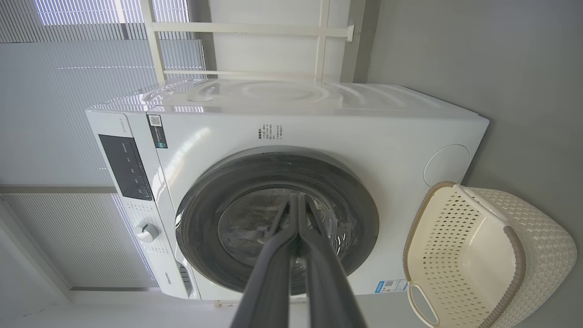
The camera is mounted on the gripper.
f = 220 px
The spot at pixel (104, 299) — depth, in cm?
204.9 centimetres
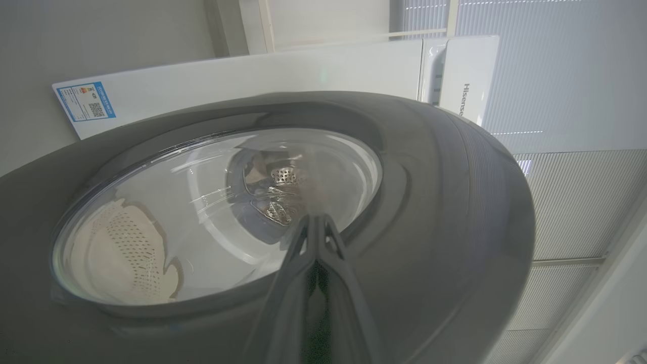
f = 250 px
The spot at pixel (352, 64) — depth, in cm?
39.9 centimetres
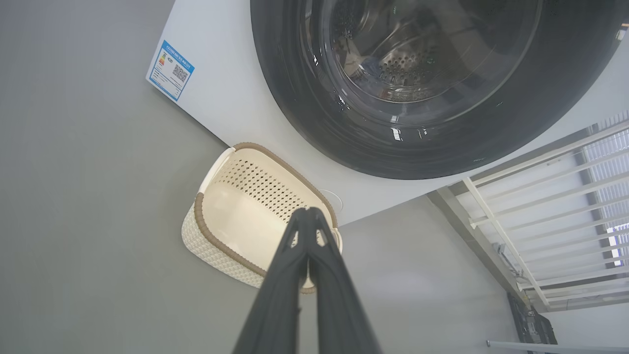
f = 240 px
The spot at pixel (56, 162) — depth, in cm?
36.5 centimetres
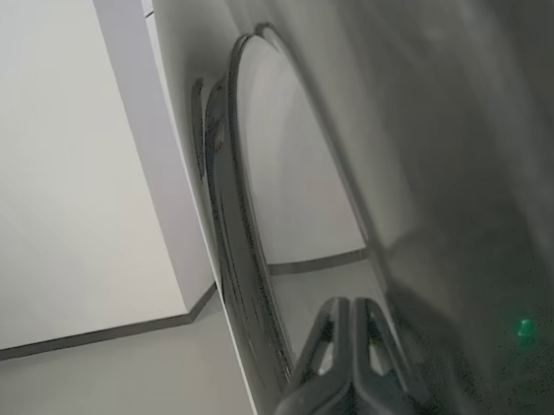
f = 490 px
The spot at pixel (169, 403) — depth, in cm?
121.0 centimetres
